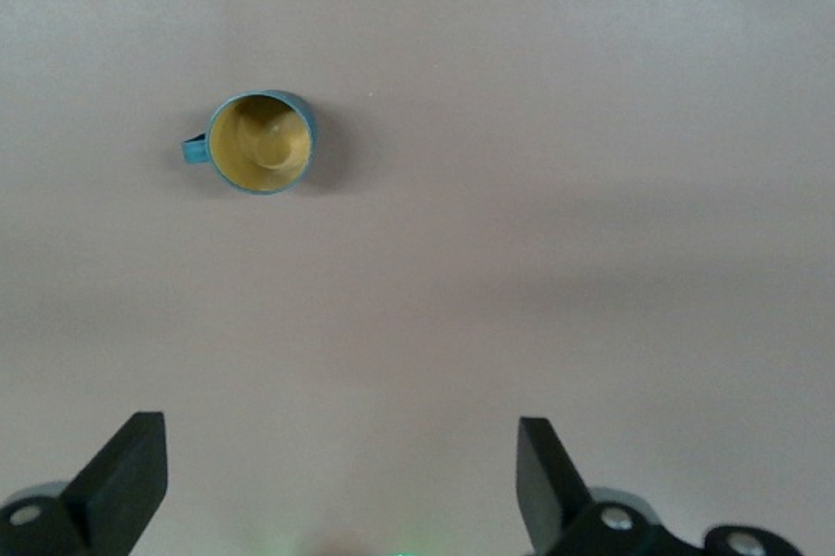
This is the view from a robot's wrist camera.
Measured from the camera, the cup seen at x=261, y=138 is 55.9 centimetres away.
To bring the tool in line with the cup seen at x=261, y=138, nudge it left.
